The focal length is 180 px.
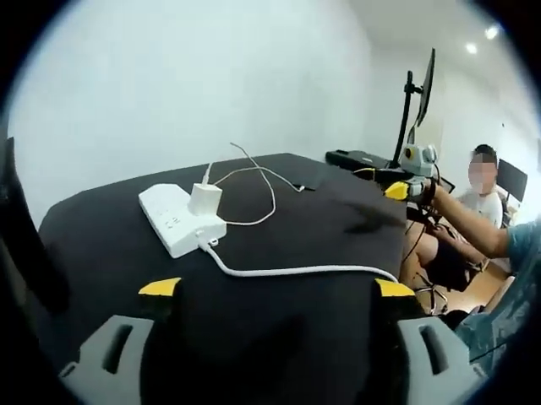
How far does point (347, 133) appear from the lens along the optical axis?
1.570 m

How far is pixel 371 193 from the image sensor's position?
59.7 cm

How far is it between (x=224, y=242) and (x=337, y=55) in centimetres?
149.9

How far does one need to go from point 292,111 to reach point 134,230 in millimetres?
937

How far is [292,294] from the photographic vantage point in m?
0.201

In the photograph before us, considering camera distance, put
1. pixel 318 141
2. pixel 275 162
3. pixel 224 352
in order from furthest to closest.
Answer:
pixel 318 141 → pixel 275 162 → pixel 224 352

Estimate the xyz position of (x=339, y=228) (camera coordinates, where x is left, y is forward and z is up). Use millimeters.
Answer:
(-136, 355, -52)

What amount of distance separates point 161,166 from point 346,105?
4.997 feet

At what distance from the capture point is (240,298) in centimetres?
18.7

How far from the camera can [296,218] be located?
37.2 cm

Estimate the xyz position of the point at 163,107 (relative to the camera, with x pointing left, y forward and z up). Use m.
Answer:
(0.357, 0.436, 0.310)

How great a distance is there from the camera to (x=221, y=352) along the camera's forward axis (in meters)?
0.121

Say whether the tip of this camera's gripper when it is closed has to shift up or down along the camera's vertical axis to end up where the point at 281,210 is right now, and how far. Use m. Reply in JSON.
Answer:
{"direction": "up", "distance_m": 0.035}

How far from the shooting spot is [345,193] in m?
0.549

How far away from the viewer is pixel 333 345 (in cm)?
13.7

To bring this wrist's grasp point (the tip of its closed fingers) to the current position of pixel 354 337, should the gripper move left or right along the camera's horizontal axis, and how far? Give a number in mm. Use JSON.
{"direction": "right", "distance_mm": 93}

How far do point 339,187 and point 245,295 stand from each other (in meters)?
0.506

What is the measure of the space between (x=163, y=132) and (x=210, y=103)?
0.205 m

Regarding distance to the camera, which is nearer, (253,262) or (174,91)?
(253,262)

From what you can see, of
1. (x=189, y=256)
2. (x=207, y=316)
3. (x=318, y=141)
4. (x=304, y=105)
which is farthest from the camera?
(x=318, y=141)

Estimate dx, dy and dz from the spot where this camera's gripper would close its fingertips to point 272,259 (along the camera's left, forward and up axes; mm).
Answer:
(0, 131, -32)

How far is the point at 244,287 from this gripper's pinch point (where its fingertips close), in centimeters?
10.0

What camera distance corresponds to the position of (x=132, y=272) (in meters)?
0.174

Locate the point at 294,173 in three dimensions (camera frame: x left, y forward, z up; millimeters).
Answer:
(-76, 663, 113)

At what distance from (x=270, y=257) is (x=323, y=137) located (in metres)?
1.214

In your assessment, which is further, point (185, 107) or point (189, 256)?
point (185, 107)

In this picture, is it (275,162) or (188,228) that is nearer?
(188,228)
